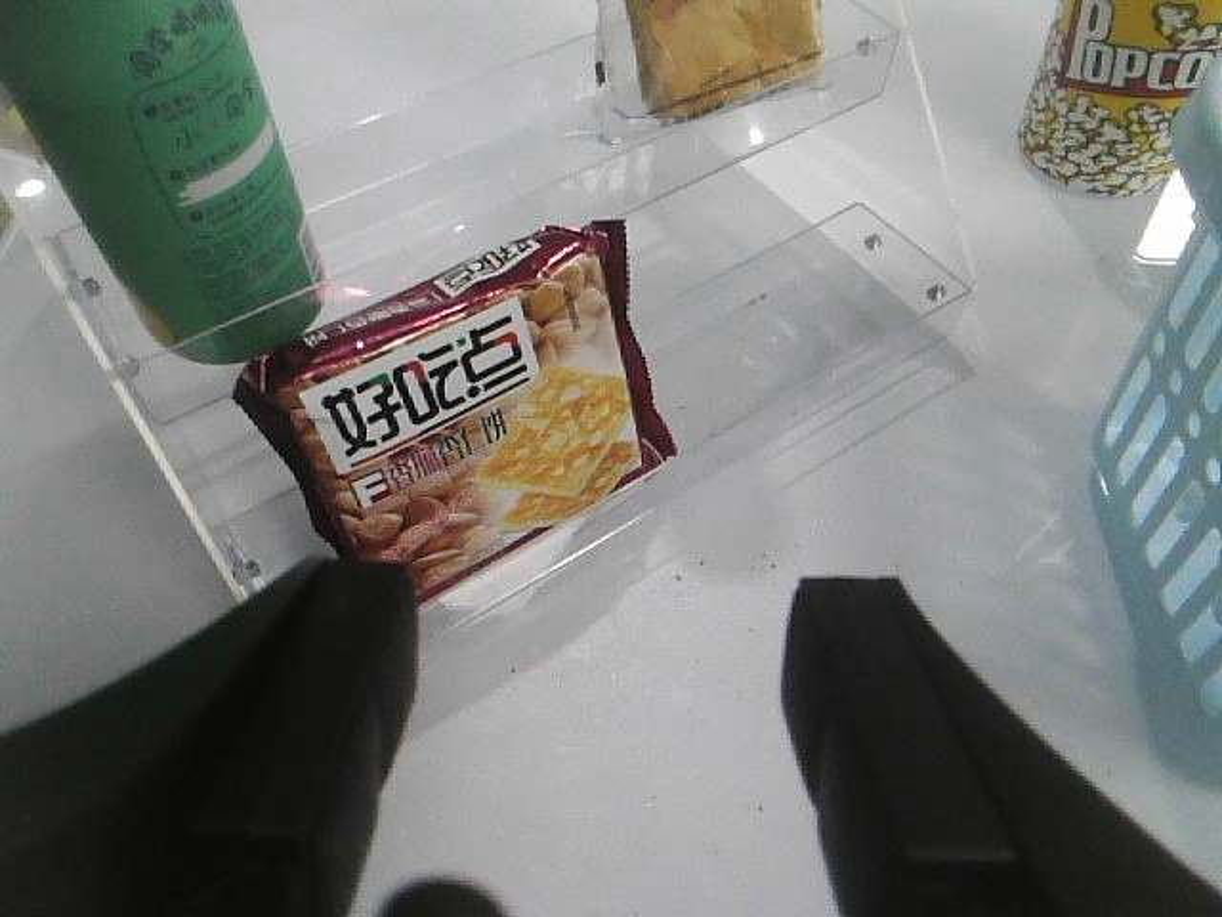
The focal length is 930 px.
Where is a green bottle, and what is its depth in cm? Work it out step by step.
Pixel: (138, 94)
Edges: (70, 198), (273, 129)
Size in pixels = √((273 − 70)² + (198 − 129)²) = 214 px
Physical size ≈ 6.2 cm
Distance = focal length × physical size ÷ size in pixels = 930 × 6.2 ÷ 214 = 26.9 cm
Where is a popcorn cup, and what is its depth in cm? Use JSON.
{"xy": [1121, 65], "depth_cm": 47.0}
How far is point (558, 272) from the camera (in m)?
0.33
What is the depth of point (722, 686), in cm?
36.5
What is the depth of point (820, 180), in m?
0.55
